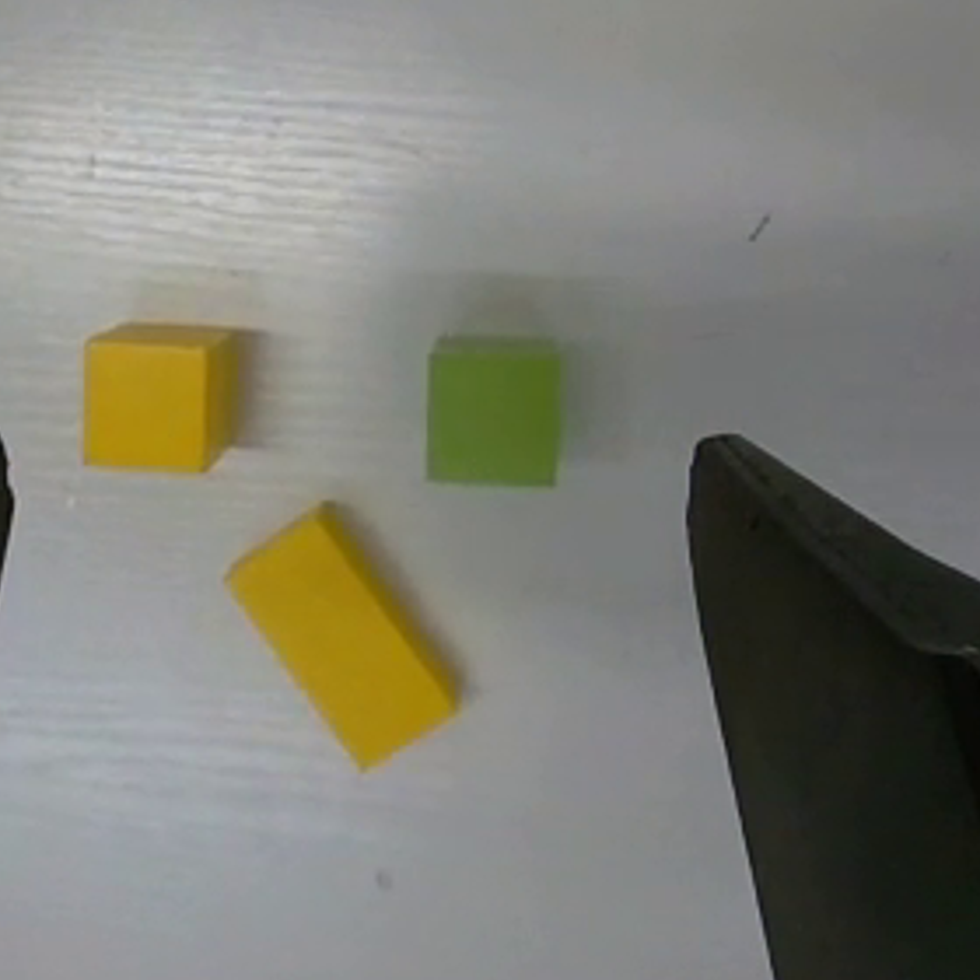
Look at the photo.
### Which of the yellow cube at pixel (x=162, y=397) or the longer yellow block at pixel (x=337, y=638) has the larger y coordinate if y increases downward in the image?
the longer yellow block

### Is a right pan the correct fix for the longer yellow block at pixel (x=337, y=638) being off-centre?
no

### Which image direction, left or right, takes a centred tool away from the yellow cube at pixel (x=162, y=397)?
right

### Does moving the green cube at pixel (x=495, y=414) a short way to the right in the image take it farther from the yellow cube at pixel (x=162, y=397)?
yes

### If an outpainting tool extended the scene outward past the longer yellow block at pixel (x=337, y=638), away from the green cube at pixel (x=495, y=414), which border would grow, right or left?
left

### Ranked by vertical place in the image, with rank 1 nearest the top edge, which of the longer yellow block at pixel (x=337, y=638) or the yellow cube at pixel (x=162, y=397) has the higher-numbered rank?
the longer yellow block

